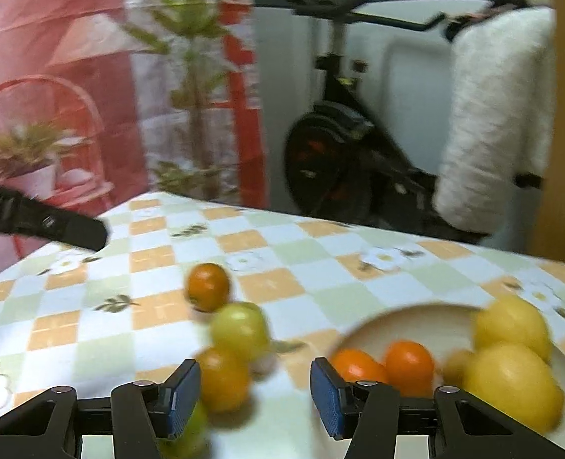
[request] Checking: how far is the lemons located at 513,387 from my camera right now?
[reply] 15.8cm
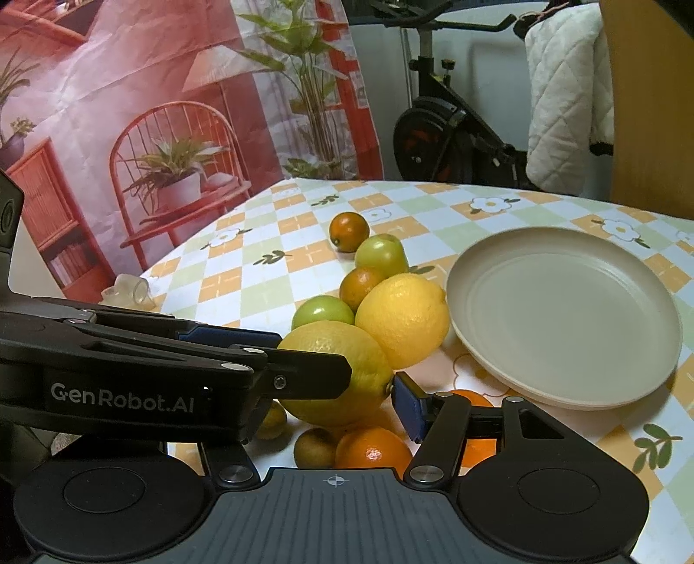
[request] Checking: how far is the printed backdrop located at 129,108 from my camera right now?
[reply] 66.4cm
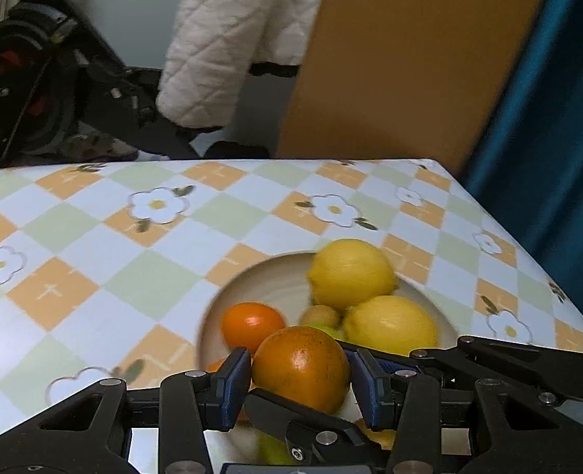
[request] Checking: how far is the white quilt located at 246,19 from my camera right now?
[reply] 61.3cm
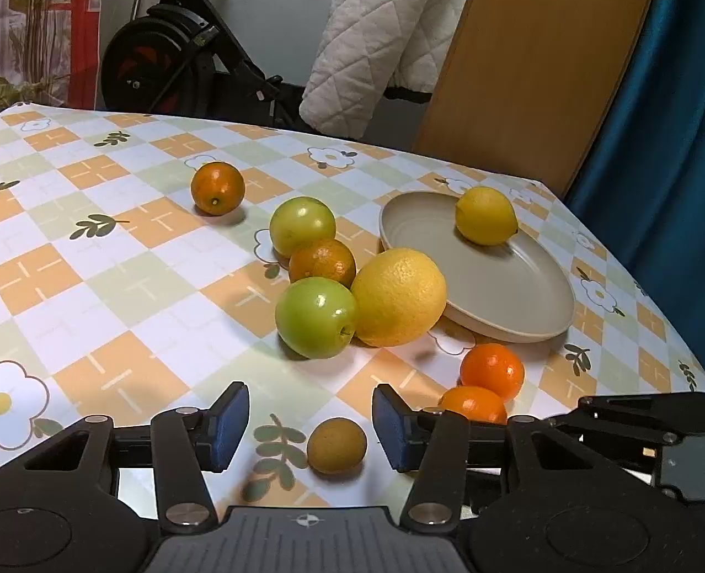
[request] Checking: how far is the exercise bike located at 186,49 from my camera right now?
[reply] 98.0cm
